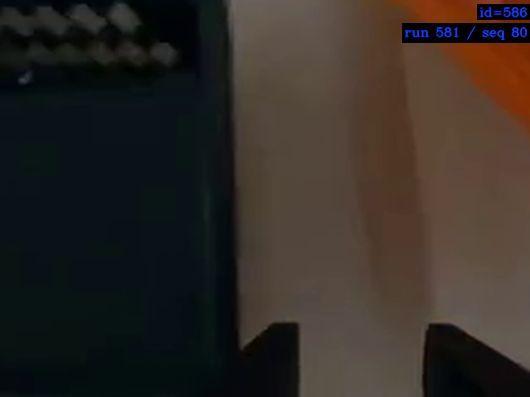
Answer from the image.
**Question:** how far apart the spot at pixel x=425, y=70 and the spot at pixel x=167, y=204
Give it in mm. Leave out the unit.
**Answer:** 70

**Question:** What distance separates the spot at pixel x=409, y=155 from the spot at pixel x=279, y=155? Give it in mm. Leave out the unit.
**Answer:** 31

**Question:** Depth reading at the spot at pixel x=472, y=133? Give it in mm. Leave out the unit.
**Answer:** 169

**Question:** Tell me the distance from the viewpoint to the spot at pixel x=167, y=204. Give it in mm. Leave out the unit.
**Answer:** 181

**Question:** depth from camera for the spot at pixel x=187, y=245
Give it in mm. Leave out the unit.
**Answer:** 181

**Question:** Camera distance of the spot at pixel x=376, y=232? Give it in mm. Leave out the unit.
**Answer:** 175

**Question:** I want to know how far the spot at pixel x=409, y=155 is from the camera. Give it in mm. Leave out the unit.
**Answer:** 172

